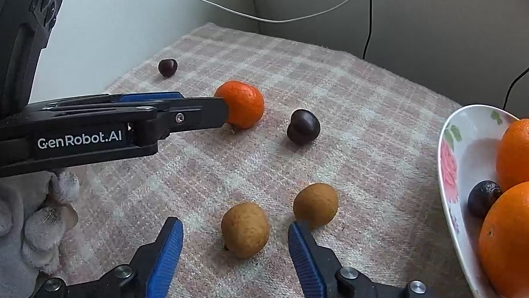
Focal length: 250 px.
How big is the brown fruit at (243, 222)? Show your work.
Physical span ≈ 3.0 cm
Opposite edges: (240, 203), (250, 257)
Span in pixels = sqrt((250 - 240)^2 + (257 - 203)^2) = 55 px
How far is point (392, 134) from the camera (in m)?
0.165
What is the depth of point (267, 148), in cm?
18.3
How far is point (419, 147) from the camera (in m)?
0.151
